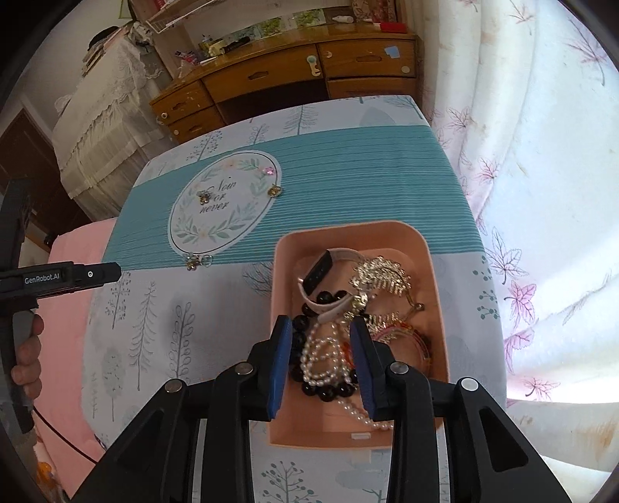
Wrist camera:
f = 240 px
Question: How far away does the white watch at [329, 267] sit from the point where this was shot (cm)? Format: JSON
Answer: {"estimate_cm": 22.6}

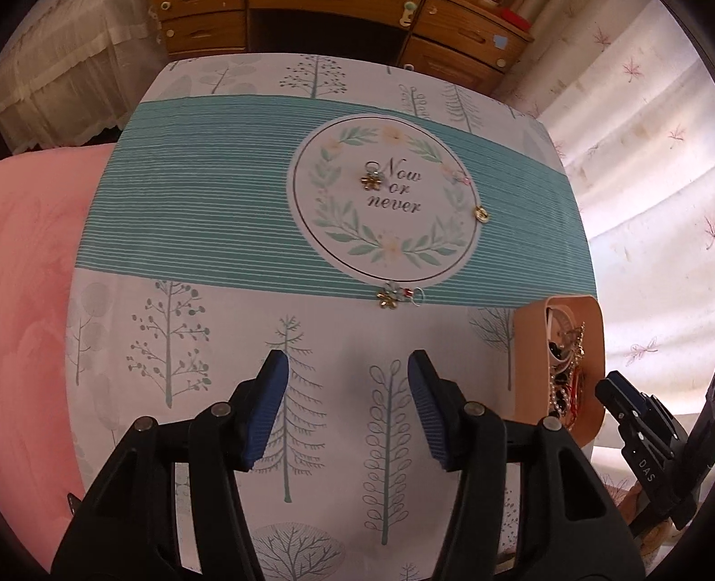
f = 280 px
Question: How far away does the spot at [259, 353] sit from the point where this was shot (cm)? Format: JSON
Answer: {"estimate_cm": 20.2}

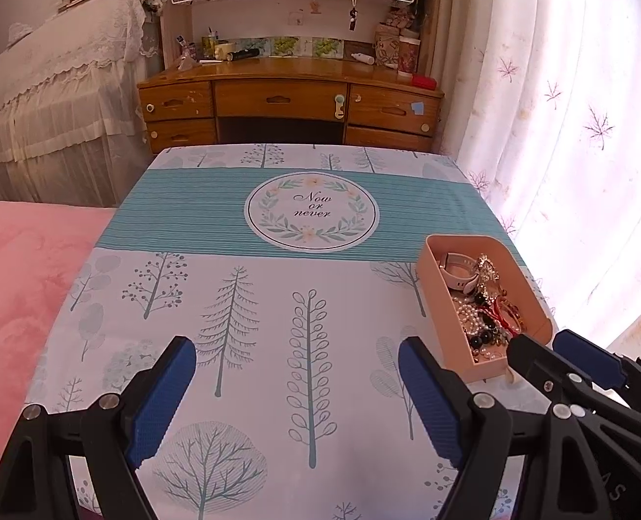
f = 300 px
Question: How far away does the tray at [437, 298] sit from the point where this was shot (cm)? Format: JSON
Answer: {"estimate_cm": 31.1}

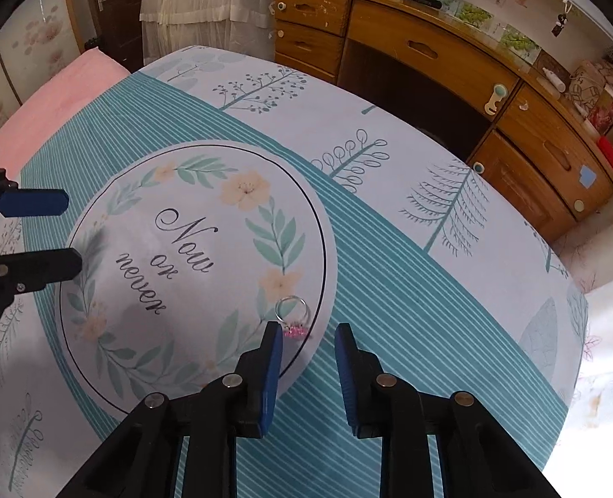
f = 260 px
Question: How far away does the printed round emblem at [194, 240] sit from the point where this was shot (cm)? Format: JSON
Answer: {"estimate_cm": 14.5}

